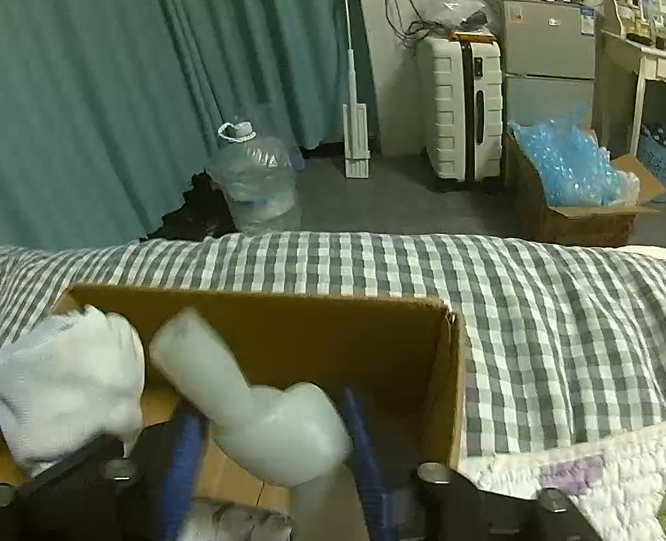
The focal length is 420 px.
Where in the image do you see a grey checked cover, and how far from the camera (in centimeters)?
(580, 318), 27.3 centimeters

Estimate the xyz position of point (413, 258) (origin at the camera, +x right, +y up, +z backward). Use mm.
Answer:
(65, 10, -334)

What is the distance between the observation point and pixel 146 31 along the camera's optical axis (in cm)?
142.4

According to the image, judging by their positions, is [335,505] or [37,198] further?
[37,198]

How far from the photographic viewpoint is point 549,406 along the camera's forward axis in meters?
0.230

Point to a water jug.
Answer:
(253,184)

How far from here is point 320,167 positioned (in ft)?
6.355

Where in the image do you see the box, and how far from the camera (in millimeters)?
[264, 311], 186 millimeters

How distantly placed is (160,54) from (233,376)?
1896 millimetres

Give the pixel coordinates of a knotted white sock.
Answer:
(277, 426)

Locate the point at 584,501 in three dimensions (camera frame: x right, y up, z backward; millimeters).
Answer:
(152, -130, -181)

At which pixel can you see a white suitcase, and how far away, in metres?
(459, 101), 1.352 metres

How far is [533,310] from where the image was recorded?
283 millimetres

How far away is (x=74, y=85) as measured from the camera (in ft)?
3.515

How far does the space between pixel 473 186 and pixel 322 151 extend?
2.556 feet

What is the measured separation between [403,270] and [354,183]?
1.510 meters

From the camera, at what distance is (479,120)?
1.387m

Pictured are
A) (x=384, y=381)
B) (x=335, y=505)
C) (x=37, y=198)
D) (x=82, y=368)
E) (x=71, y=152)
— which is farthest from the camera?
(x=71, y=152)

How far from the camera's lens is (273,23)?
1.627 m

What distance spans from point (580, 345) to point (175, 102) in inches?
73.48

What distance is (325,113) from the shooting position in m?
1.913

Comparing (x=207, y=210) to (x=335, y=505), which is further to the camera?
(x=207, y=210)
